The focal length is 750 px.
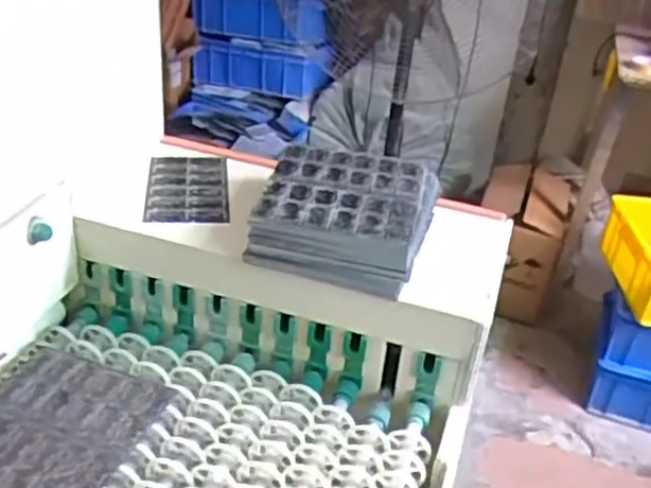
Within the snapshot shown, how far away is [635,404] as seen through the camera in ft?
6.436

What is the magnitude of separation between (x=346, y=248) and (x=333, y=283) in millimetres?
41

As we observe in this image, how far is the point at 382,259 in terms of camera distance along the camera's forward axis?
657mm

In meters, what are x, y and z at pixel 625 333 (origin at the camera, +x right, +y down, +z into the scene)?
(0.750, 0.224, 1.871)

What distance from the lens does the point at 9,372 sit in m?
0.705

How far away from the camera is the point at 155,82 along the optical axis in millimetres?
870

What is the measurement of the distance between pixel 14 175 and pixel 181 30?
198.0 centimetres

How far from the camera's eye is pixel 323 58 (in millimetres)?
2466

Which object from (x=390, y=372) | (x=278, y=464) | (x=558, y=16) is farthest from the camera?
(x=558, y=16)

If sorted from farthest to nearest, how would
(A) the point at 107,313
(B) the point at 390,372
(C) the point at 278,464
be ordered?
(A) the point at 107,313, (B) the point at 390,372, (C) the point at 278,464

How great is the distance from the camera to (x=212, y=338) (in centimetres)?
77.4

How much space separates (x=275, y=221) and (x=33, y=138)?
0.407 meters

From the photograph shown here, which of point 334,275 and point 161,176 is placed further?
point 161,176

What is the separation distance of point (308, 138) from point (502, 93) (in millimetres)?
741

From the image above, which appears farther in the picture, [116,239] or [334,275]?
[116,239]

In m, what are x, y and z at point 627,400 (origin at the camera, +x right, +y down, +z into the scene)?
(0.788, 0.408, 1.959)

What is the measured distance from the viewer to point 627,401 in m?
1.959

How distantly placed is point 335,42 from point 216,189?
1.281 meters

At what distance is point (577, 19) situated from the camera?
7.387 ft

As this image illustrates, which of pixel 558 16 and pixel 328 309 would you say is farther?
pixel 558 16

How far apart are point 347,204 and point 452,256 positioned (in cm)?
21.2

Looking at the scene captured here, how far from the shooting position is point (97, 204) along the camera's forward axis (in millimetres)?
962

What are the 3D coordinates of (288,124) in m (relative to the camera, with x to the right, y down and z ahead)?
(-0.130, -0.425, 2.664)
